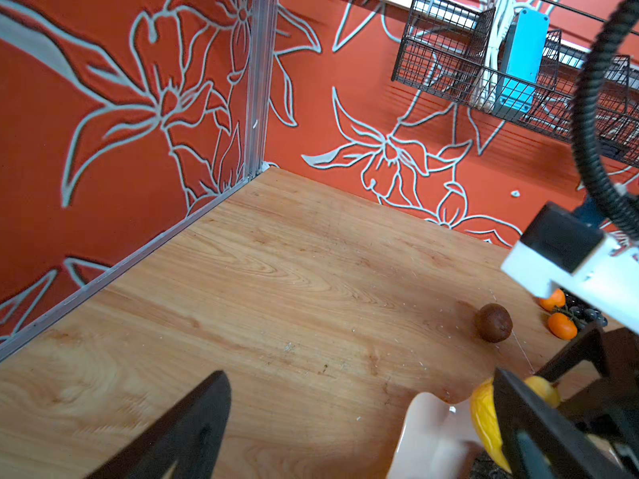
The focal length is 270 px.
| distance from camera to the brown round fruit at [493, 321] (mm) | 394 |
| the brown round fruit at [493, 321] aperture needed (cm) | 5.1 |
